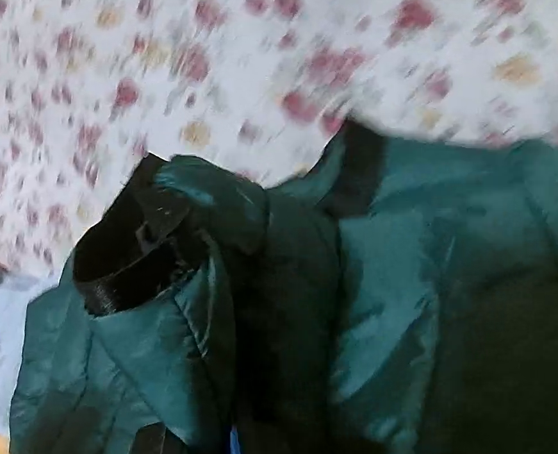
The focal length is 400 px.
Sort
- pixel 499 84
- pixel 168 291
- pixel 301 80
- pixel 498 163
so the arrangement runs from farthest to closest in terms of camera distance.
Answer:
1. pixel 301 80
2. pixel 499 84
3. pixel 498 163
4. pixel 168 291

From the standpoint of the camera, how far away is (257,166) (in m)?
0.304

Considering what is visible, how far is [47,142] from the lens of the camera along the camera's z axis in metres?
0.413

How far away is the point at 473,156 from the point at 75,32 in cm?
36.2

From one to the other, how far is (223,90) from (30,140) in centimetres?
30.1

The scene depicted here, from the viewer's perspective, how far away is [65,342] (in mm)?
269

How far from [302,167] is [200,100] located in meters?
0.102

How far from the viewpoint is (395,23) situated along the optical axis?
9.66 inches

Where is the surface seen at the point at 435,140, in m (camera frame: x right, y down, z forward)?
(0.096, -0.054, 0.225)

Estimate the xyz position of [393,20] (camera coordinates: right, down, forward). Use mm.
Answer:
(86, -146, 245)

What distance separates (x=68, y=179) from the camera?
403mm

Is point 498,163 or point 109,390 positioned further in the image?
point 109,390

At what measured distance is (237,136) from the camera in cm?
30.5

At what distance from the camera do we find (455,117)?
0.241m

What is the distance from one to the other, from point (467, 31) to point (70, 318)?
0.373m

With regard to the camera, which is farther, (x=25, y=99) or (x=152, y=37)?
(x=25, y=99)

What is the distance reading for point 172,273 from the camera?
3.44 inches

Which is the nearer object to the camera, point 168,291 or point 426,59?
point 168,291

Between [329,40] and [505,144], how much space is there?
0.138m

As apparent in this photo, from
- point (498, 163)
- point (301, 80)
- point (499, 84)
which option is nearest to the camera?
point (498, 163)

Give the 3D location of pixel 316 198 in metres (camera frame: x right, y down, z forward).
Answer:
(0.024, -0.018, 0.244)

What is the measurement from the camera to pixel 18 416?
252 millimetres

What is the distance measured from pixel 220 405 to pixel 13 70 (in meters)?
0.487
